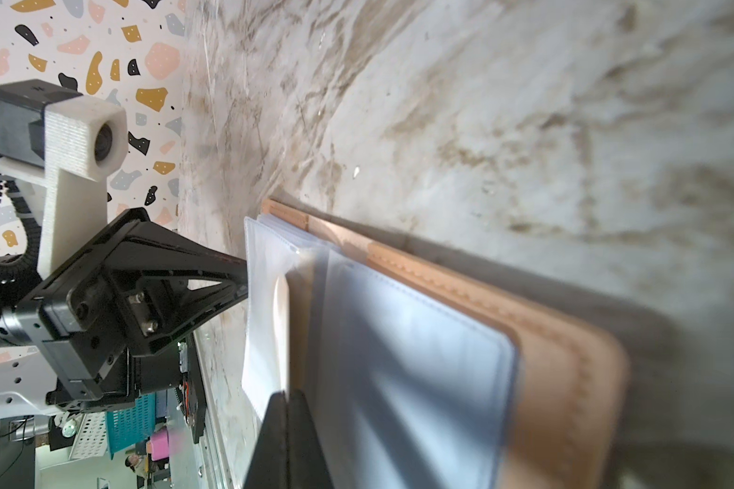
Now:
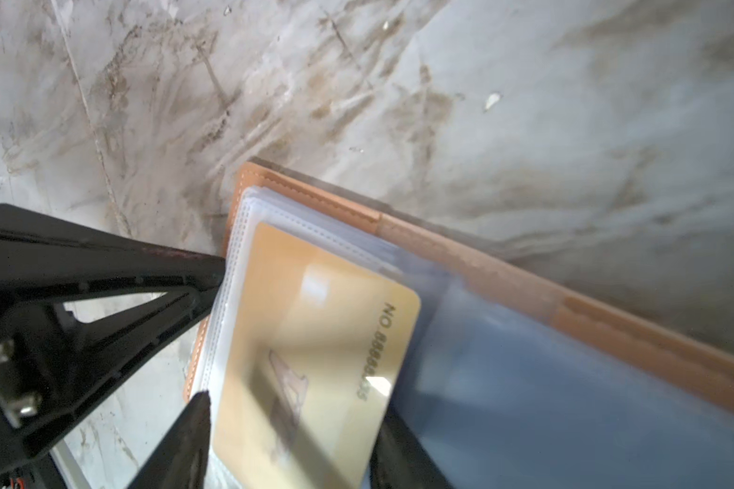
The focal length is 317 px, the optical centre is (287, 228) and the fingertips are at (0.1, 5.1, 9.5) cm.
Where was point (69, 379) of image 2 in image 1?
[171, 318]
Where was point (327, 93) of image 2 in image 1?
[297, 156]
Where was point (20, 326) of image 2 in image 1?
[146, 288]
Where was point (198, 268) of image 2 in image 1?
[235, 269]
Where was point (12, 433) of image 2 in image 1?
[144, 338]
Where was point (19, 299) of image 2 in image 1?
[142, 275]
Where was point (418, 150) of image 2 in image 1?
[328, 201]
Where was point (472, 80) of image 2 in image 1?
[349, 156]
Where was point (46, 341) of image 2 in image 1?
[160, 297]
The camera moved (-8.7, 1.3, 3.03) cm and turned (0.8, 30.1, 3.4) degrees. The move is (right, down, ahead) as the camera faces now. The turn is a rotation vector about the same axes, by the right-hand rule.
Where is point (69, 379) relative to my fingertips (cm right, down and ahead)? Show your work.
Match in image 1: (171, 318)
Lens distortion: small
Corrected for the turn = (171, 318) rotated by (-0.8, -30.1, -3.4) degrees = (-85, 382)
Parallax in x = -85 - 69 = -154 px
Pixels from centre = -85 - 287 = -372 px
Depth = (focal length * move right - pixels from centre * move ahead) / parallax = (317 * (-8.7) - (-372) * 3.03) / (-154) = (-2757.9 - (-1127.16)) / (-154) = -1630.74 / (-154) = 10.6 cm
Right of the camera: about -7.3 cm
Down from the camera: about 4.7 cm
Offset = (right, down, depth) - fingertips = (-7.3, 4.7, 10.6) - (0.1, 5.1, 9.5) = (-7.4, -0.4, 1.1) cm
Between the fingers? no
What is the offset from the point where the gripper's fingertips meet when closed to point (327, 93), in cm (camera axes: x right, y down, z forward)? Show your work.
Match in image 1: (297, 156)
Lens distortion: small
Corrected for the turn = (297, 156) rotated by (-0.8, -30.1, -3.4) degrees = (112, 156)
Parallax in x = 112 - 327 = -215 px
Pixels from centre = 112 - 287 = -175 px
Depth = (focal length * move right - pixels from centre * move ahead) / parallax = (317 * (-8.7) - (-175) * 3.03) / (-215) = (-2757.9 - (-530.25)) / (-215) = -2227.65 / (-215) = 10.4 cm
Right of the camera: about 1.3 cm
Down from the camera: about -4.1 cm
Offset = (right, down, depth) - fingertips = (1.3, -4.1, 10.4) - (0.1, 5.1, 9.5) = (1.2, -9.2, 0.9) cm
Between the fingers? no
